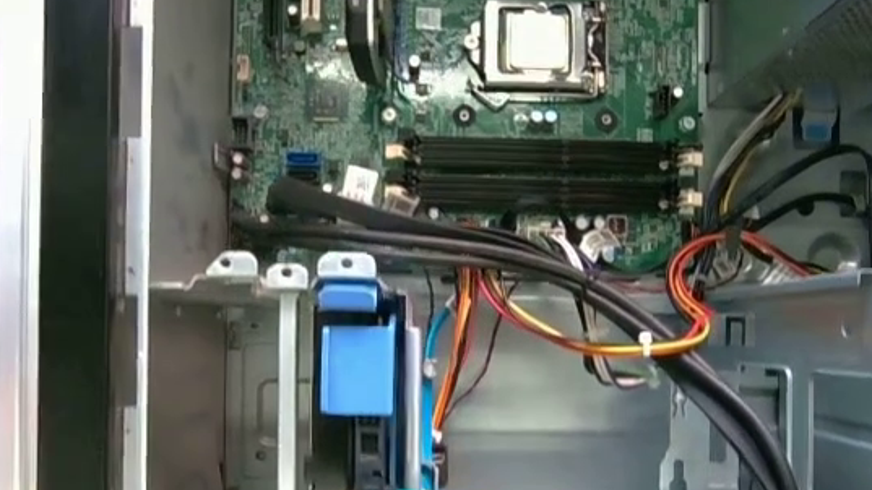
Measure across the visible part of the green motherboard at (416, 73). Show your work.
Physical size: about 24.4 cm
Edge pixels: (234, 73), (697, 73)
Size in the image = 697 - 234 = 463 px
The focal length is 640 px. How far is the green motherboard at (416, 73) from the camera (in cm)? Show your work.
Depth = focal length * physical size / size in the image = 640 * 24.4 / 463 = 33.7 cm
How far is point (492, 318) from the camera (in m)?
0.353
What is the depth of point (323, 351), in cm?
19.1
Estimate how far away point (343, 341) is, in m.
0.192
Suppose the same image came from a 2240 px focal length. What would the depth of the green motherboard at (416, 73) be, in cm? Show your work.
Depth = focal length * physical size / size in the image = 2240 * 24.4 / 463 = 118.0 cm
